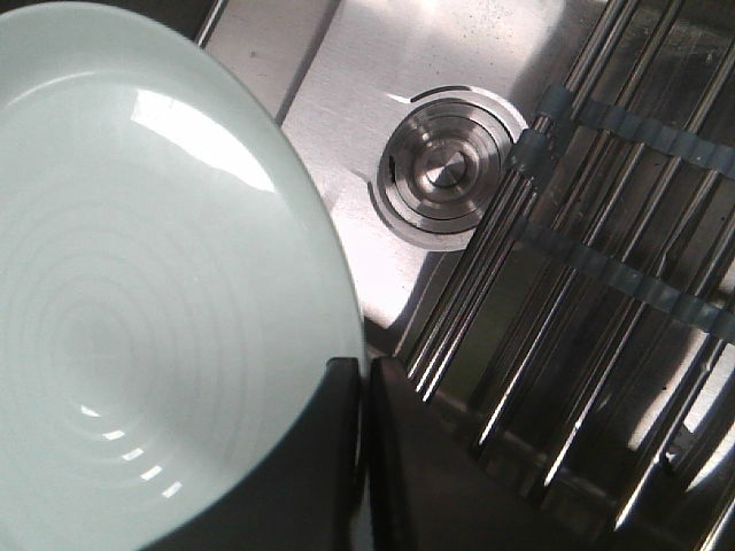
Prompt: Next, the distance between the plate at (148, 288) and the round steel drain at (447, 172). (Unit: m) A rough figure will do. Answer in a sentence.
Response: distance from the plate at (148, 288) to the round steel drain at (447, 172) is roughly 0.33 m

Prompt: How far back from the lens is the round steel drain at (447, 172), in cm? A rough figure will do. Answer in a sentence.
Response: The round steel drain at (447, 172) lies at roughly 45 cm from the camera.

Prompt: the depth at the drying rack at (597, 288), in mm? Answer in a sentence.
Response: The drying rack at (597, 288) is at a depth of 278 mm.

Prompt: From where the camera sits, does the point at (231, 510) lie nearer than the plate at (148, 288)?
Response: yes

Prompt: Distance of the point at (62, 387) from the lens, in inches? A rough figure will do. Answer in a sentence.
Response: From the viewpoint of this photo, the point at (62, 387) is 6 in away.

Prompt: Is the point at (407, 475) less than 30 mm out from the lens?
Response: no

